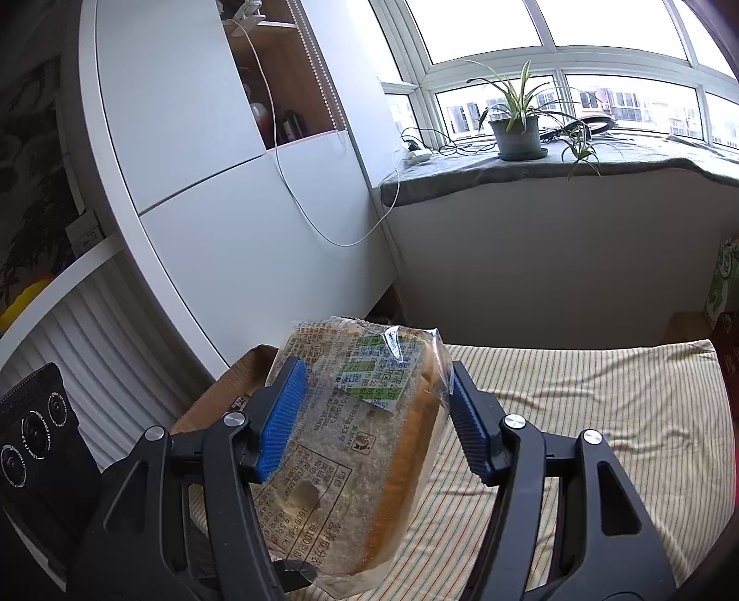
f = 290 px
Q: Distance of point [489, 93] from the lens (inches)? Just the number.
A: 41
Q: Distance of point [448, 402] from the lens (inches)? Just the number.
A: 4
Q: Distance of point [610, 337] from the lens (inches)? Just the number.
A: 25
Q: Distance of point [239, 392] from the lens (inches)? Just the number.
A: 19
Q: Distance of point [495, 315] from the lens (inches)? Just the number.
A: 33
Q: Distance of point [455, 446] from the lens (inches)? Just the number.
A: 12
